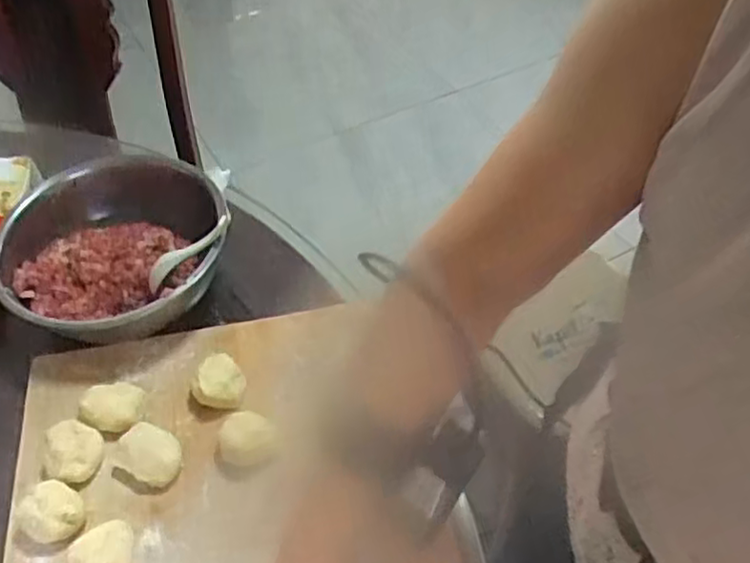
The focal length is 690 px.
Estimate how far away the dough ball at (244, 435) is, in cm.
57.8
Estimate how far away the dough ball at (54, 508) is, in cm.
54.8
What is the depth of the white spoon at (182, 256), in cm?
68.6
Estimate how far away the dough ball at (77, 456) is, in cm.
57.8
